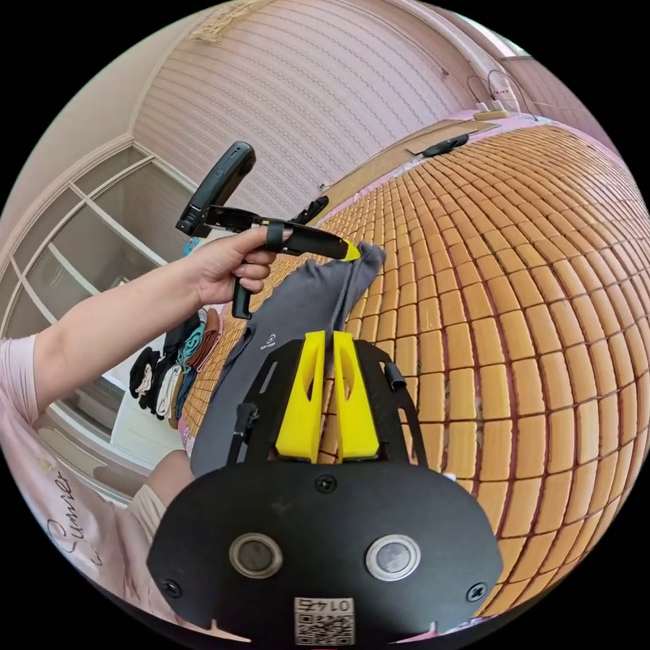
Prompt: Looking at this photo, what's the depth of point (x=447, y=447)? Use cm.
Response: 9.8

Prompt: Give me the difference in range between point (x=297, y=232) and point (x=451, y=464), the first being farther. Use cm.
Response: 11.2

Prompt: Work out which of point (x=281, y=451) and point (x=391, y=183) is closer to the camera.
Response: point (x=281, y=451)

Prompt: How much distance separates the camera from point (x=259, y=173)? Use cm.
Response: 142.2

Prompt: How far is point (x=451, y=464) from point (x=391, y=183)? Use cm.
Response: 66.8

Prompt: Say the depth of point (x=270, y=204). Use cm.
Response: 169.7

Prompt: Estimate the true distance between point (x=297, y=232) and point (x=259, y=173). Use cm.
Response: 188.9

